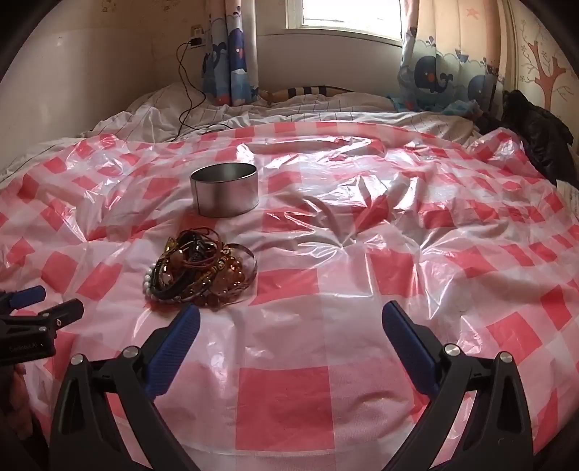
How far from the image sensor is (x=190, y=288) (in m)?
0.178

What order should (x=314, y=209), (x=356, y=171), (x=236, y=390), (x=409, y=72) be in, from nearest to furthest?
(x=236, y=390) < (x=314, y=209) < (x=356, y=171) < (x=409, y=72)

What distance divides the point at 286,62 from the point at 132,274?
114.9 cm

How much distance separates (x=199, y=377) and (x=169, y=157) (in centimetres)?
58.1

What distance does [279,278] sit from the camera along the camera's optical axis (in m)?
0.204

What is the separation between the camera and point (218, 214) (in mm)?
283

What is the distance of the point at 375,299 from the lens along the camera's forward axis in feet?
0.515

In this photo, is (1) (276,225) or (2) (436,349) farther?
(1) (276,225)

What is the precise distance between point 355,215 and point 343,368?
19.8cm

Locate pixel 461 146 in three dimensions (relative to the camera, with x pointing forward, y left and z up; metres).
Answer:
(0.597, -0.646, 0.363)

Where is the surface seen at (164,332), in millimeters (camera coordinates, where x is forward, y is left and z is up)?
(79, 54, -38)

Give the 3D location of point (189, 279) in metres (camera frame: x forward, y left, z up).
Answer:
(0.179, 0.088, -0.032)

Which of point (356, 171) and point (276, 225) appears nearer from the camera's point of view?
point (276, 225)

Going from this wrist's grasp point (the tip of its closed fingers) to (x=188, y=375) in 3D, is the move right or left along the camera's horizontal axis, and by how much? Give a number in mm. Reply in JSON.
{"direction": "left", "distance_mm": 64}

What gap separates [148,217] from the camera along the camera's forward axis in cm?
29.0

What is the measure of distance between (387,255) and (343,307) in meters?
0.087

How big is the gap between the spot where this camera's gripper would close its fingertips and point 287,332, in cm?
2.6

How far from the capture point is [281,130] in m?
0.571

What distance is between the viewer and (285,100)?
911mm

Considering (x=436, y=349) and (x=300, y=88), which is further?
(x=300, y=88)

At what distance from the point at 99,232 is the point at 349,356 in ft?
1.280

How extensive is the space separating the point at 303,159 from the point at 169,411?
47.6cm

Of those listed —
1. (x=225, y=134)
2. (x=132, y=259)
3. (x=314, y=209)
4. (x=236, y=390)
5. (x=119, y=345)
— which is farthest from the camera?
(x=225, y=134)

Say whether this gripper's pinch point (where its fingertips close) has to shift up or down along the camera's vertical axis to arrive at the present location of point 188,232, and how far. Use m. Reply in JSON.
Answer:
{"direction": "up", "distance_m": 0.048}

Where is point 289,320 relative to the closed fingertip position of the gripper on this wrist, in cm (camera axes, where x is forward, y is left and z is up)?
(1.8, 0.2, -1.7)

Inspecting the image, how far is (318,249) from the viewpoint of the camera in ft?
0.773

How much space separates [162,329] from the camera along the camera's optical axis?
8.0 centimetres
